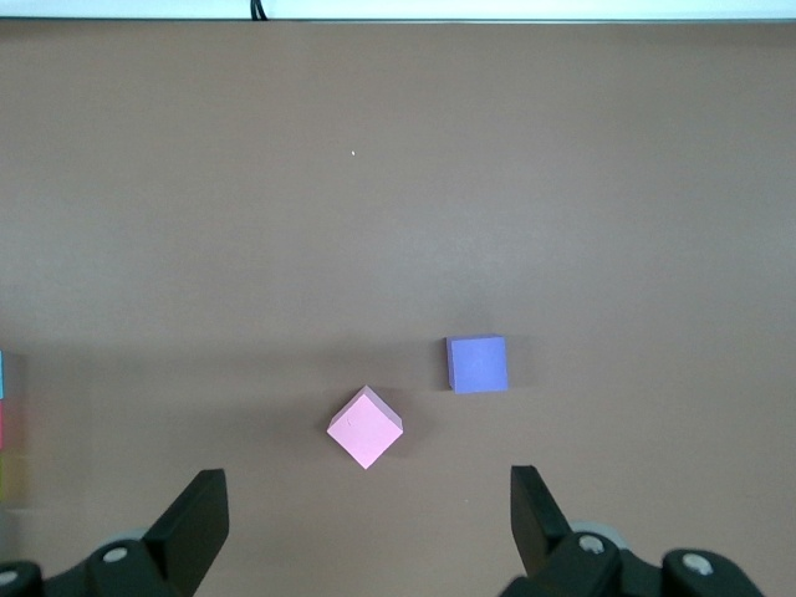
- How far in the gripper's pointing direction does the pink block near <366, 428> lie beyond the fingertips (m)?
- 0.359m
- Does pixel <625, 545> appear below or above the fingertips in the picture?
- below
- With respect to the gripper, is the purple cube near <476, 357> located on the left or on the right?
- right
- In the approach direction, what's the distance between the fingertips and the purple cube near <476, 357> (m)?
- 0.366m
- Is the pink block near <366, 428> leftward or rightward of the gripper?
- left
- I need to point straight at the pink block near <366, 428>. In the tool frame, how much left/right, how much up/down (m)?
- left 0.024m; down 0.125m
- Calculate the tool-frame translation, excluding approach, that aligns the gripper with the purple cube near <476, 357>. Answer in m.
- right 0.098m; down 0.046m
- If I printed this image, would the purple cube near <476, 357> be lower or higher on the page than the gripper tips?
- higher
